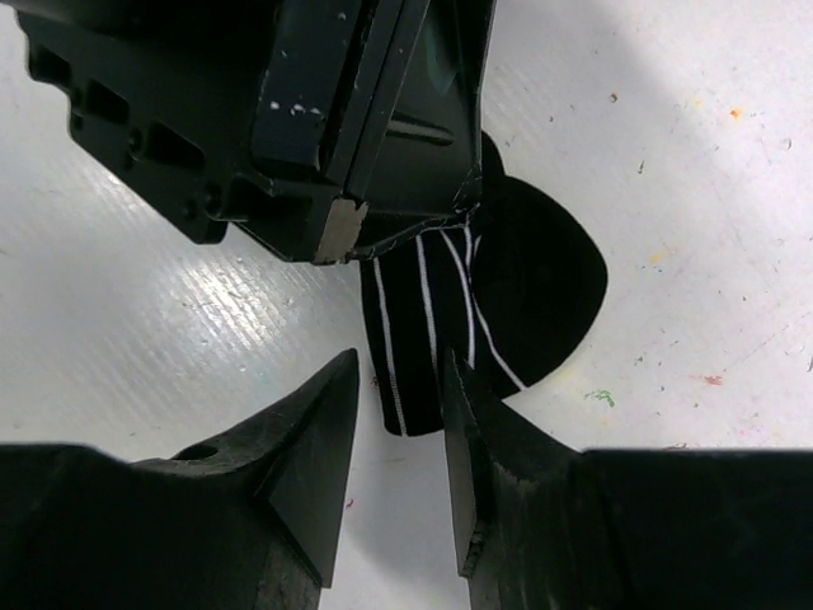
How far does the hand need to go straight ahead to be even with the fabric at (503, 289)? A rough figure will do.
The fabric at (503, 289) is 1 in ahead.
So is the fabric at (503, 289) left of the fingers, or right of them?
Pretty sure it's right.
